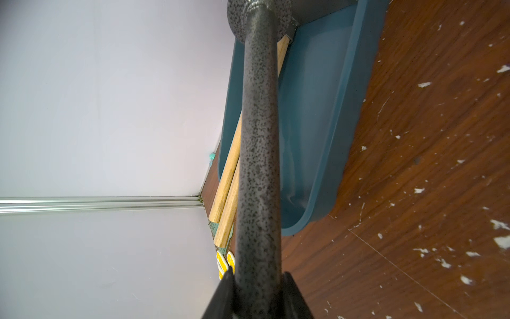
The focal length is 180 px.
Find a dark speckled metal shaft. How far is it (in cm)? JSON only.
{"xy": [250, 282], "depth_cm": 7.0}
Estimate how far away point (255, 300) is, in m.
0.068
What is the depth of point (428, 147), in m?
0.160
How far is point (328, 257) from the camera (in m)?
0.229
